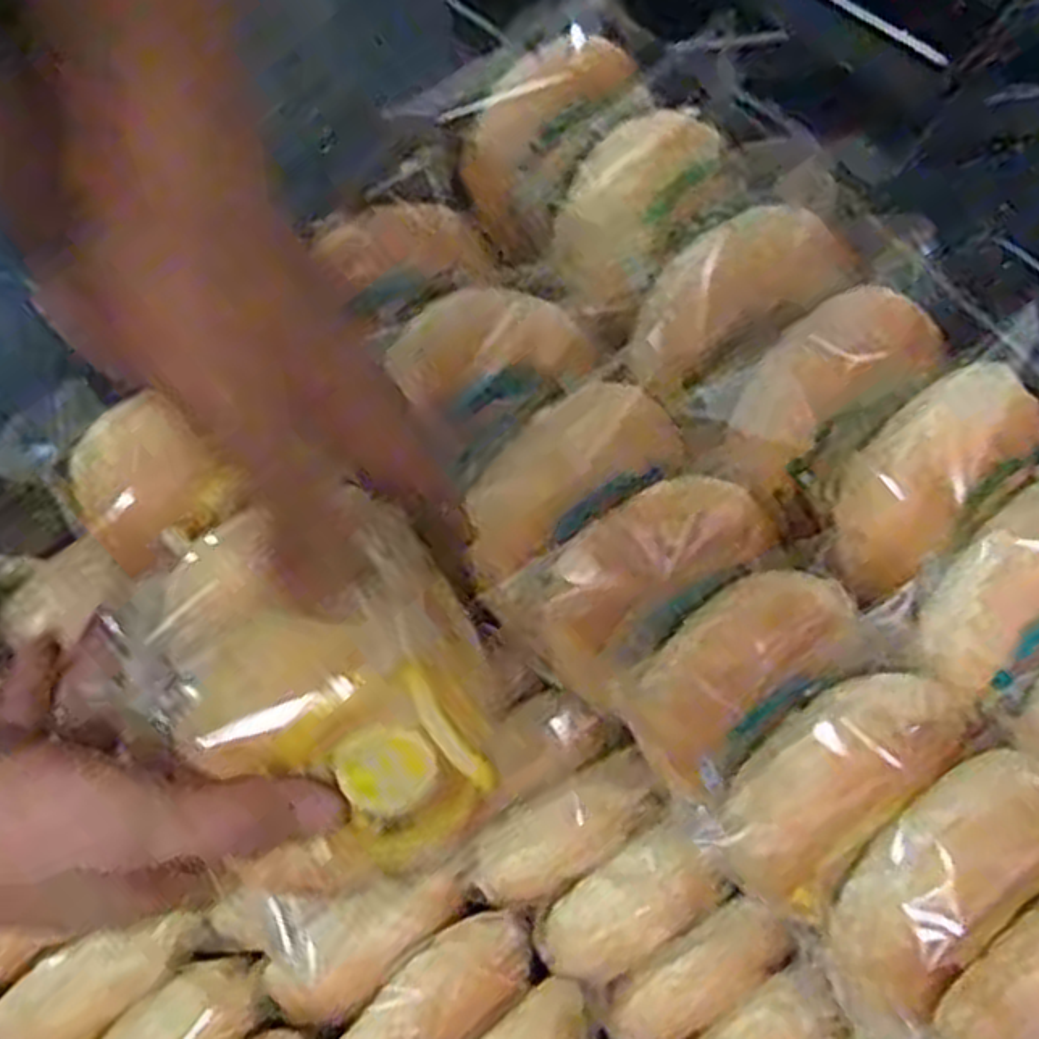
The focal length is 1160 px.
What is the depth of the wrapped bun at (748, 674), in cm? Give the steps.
Opposite edges: (651, 768), (837, 582)
Physical size: about 9.5 cm
Size in the image = sqrt((837 - 651)^2 + (768 - 582)^2) = 263 px
Distance = focal length * physical size / size in the image = 1160 * 9.5 / 263 = 41.9 cm
